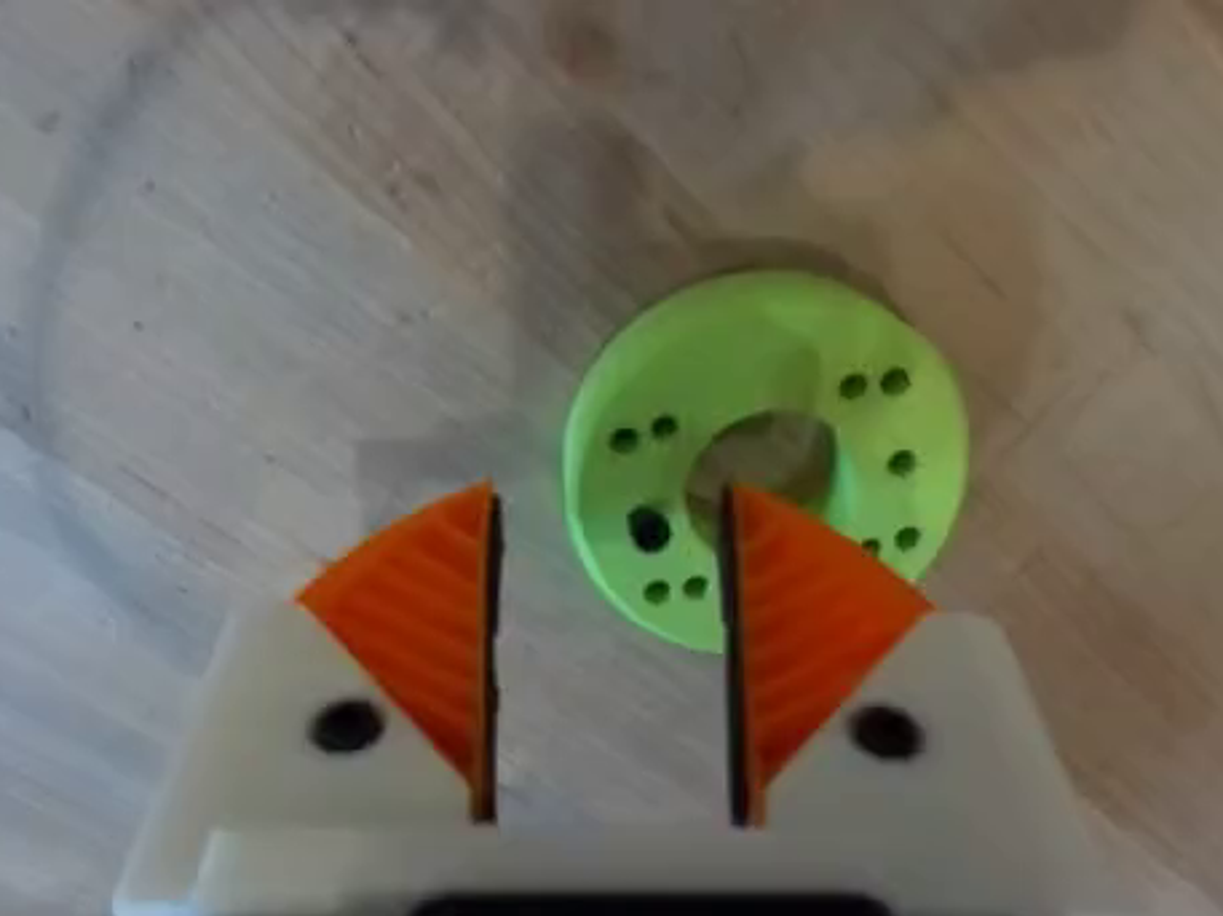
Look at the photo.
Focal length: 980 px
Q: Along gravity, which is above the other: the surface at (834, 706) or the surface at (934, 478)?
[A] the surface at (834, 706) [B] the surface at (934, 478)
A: [A] the surface at (834, 706)
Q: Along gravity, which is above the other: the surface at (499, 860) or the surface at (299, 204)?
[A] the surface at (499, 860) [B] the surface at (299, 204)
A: [A] the surface at (499, 860)
